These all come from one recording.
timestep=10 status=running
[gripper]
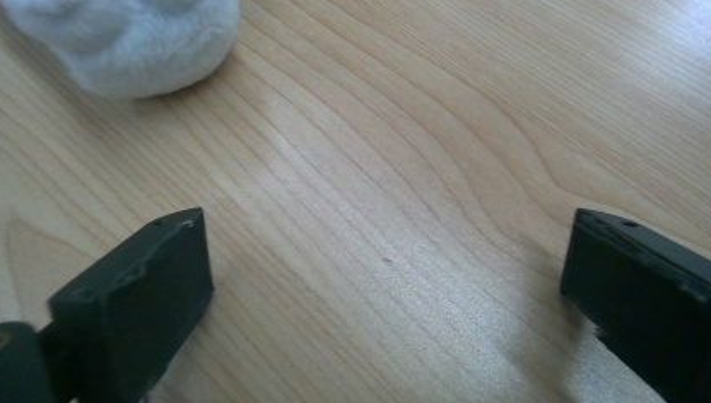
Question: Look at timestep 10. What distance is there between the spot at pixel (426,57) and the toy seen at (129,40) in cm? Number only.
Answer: 9.5

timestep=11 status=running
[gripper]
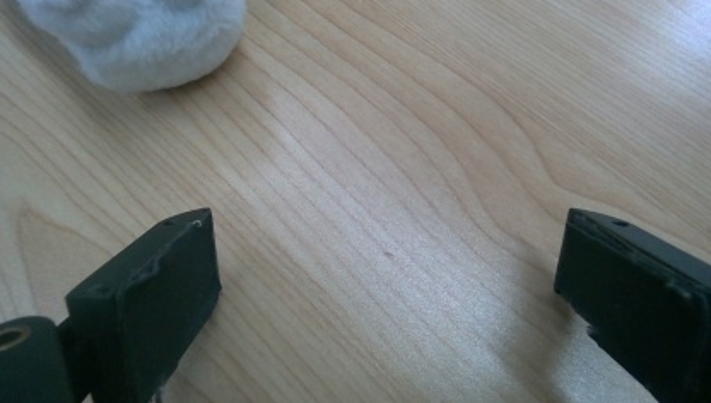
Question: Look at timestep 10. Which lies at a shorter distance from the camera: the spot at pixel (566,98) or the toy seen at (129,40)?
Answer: toy seen at (129,40)

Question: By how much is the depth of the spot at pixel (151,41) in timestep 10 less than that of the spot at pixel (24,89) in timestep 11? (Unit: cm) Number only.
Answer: 2.9

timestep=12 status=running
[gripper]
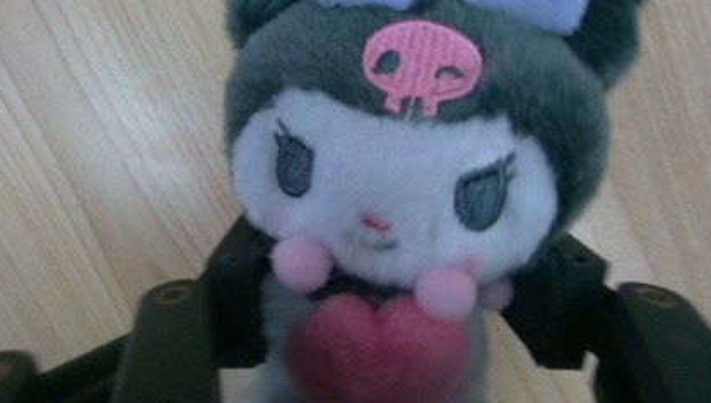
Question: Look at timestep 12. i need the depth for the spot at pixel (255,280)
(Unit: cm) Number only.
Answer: 7.2

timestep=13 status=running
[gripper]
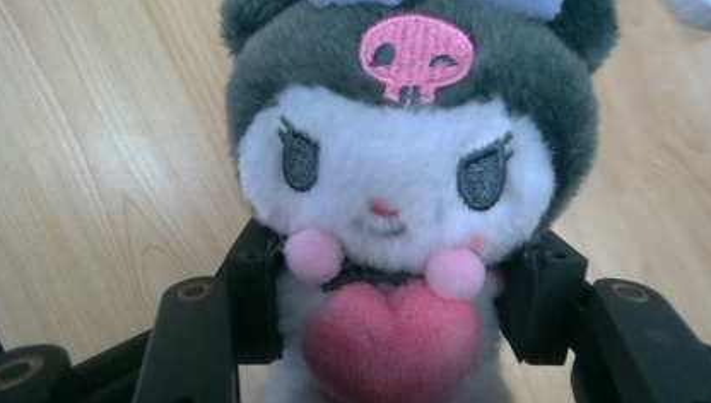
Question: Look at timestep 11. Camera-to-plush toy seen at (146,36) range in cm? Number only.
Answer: 10.0

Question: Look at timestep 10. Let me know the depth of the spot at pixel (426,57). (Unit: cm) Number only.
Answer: 13.6

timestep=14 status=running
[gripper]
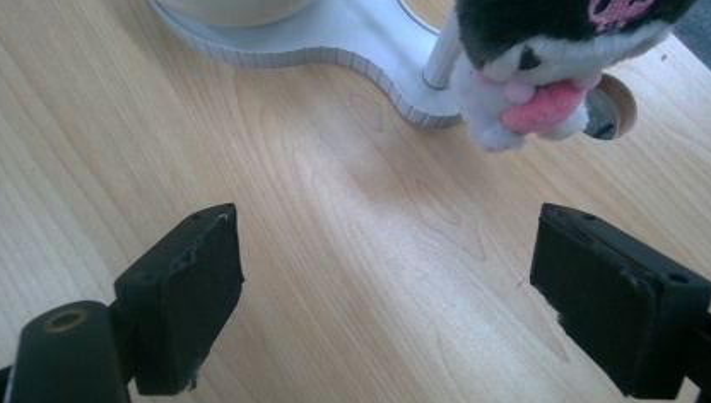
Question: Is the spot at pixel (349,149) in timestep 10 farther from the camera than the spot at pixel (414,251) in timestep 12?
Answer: Yes.

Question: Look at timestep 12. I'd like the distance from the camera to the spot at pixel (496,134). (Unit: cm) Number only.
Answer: 6.2

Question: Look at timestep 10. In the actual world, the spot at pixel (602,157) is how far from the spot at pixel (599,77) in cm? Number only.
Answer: 3.5

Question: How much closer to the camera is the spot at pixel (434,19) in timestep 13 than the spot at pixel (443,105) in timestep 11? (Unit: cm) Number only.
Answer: 6.6

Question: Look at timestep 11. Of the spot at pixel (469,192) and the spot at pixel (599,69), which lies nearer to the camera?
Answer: spot at pixel (469,192)

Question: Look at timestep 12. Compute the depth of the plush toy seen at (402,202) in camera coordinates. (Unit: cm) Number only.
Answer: 6.5

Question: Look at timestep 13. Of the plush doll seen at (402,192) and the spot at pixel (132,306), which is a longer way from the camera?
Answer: spot at pixel (132,306)

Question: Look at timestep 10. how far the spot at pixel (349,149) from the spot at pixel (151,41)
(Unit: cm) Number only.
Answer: 6.3

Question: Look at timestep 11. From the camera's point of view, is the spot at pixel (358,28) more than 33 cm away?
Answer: No.

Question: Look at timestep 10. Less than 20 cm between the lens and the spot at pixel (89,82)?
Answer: Yes.

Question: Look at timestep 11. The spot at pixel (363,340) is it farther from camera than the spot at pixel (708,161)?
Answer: No.

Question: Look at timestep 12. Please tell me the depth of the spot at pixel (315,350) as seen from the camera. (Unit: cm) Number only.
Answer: 6.7

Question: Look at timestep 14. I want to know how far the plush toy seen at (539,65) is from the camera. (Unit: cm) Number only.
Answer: 12.1

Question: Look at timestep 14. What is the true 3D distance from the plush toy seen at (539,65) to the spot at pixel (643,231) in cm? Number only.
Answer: 17.3

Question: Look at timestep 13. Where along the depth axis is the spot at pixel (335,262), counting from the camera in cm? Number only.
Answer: 7.1

